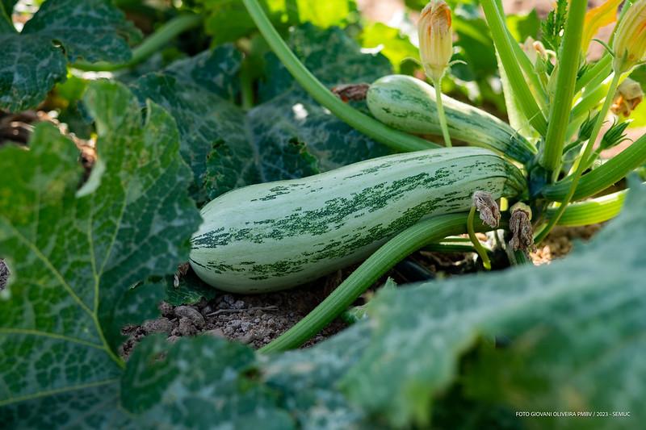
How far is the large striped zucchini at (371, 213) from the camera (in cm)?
74.7
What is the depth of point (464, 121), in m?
0.810
